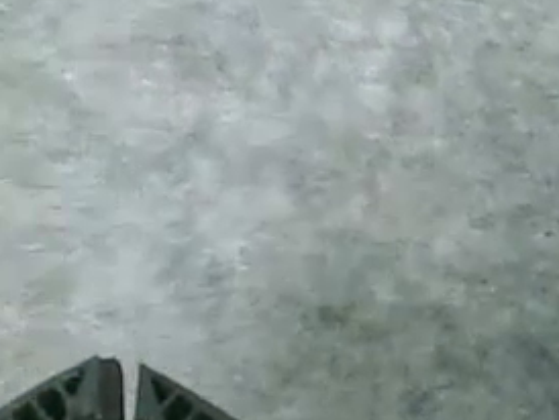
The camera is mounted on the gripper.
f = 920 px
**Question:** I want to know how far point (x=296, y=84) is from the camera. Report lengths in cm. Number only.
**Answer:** 22.1

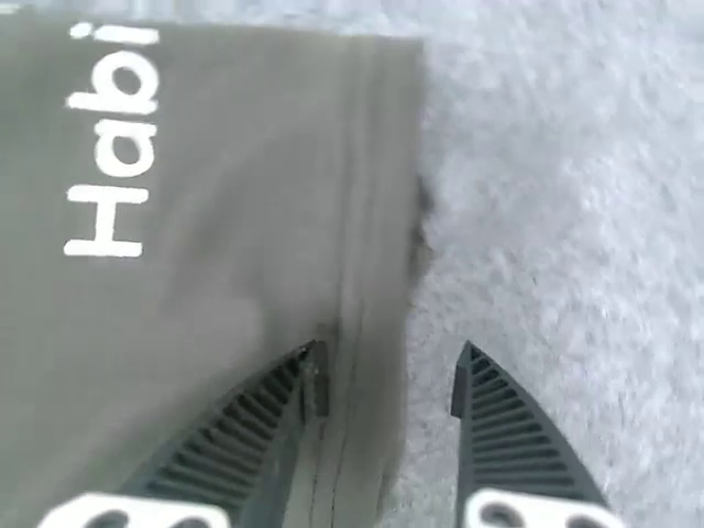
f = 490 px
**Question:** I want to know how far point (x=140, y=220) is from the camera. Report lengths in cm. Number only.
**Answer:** 13.6

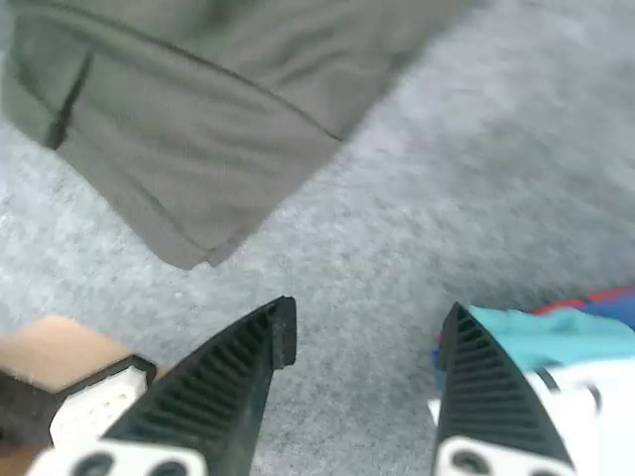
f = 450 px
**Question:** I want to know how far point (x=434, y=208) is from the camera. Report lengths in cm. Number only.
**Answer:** 21.9

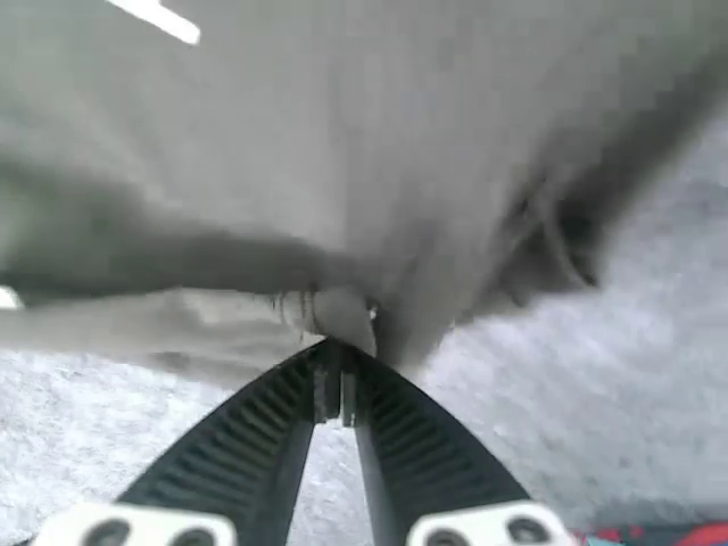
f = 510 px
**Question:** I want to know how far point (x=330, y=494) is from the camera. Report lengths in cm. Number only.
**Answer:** 20.9

